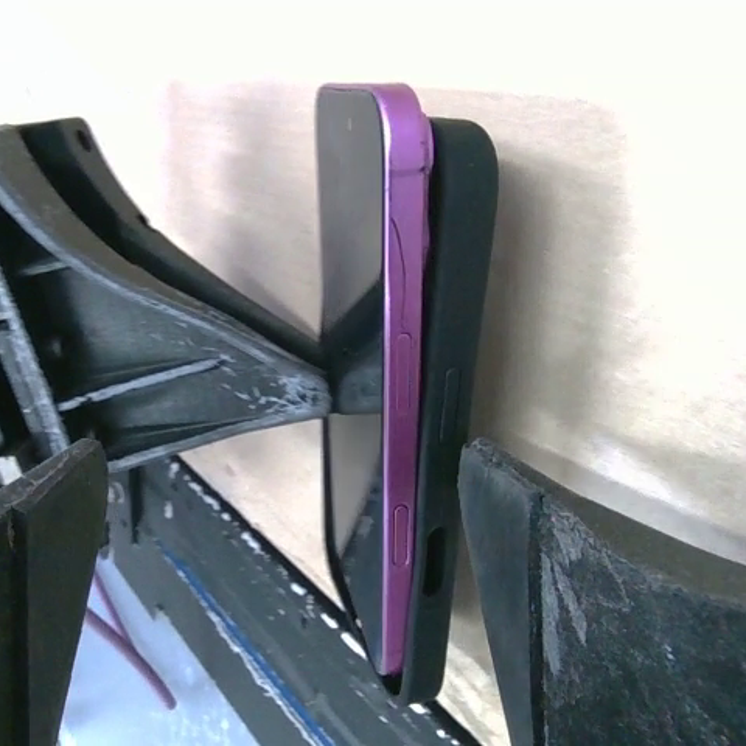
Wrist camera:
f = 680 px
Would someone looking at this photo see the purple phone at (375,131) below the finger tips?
no

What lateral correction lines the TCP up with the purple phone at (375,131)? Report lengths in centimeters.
right: 2

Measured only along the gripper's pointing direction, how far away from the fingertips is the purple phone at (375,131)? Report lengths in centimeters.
4

